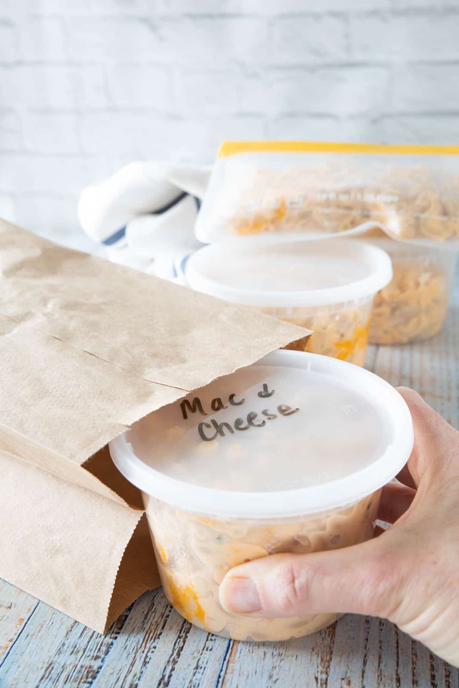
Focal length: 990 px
Where along the depth axis is the folded kitchen towel @ (x=146, y=215), counting from the camera? (in cm)
Answer:
73.3 centimeters
Measure longest side of the second plastic container @ (x=299, y=286). (in cm)
Answer:
10.7 centimeters
Please tell me the depth of the second plastic container @ (x=299, y=286) as seen from the camera. (in cm)
Answer:
56.3 centimeters
